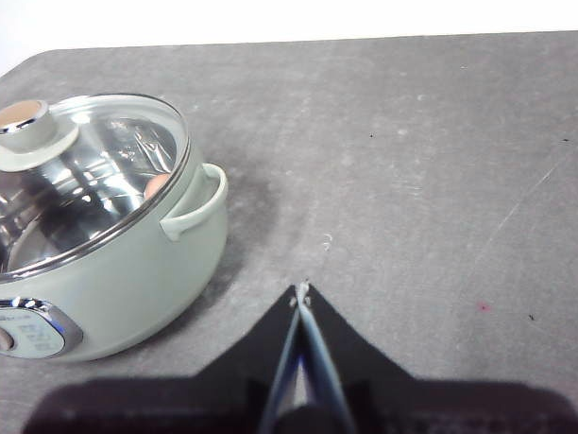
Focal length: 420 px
Q: Which is the far one, the pot located at (134,282) or pixel (536,68)?
(A) the pot located at (134,282) (B) pixel (536,68)
A: B
Q: Distance of pixel (333,363) relative to the pot located at (134,282)?
(A) 453 millimeters (B) 279 millimeters
A: B
Q: Quick one: depth of pixel (333,363)?
(A) 84 millimeters (B) 23 millimeters (C) 44 millimeters (D) 159 millimeters
A: A
Q: Need the closer of pixel (161,217) and pixel (203,55) to the camera.
(A) pixel (161,217) (B) pixel (203,55)
A: A
Q: Can you tell how far pixel (129,220) is from the camera?
(A) 198 millimeters (B) 314 millimeters (C) 125 millimeters (D) 79 millimeters
A: B
